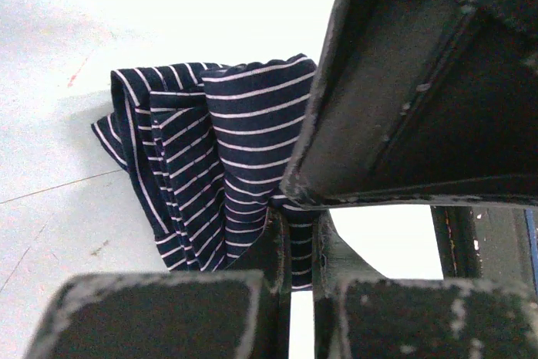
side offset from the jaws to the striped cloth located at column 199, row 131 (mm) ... left: 42
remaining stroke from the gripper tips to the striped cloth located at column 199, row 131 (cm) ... 1.6
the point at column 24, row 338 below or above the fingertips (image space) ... below
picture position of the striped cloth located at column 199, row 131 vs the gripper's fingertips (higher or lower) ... higher
